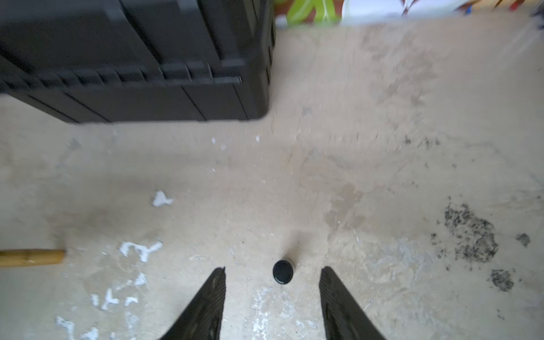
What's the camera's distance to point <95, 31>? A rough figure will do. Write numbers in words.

one hundred eighty-five millimetres

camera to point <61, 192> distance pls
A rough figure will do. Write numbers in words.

three hundred thirteen millimetres

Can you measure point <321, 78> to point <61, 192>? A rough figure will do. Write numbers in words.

four hundred sixty-four millimetres

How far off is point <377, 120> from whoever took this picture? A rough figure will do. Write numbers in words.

two hundred seventy-four millimetres

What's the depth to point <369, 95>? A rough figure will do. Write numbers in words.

two hundred ninety-one millimetres

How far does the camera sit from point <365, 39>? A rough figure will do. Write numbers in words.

three hundred thirty-four millimetres

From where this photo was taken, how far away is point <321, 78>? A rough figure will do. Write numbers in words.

three hundred seventeen millimetres

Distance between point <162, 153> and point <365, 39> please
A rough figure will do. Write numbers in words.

three hundred ninety-two millimetres

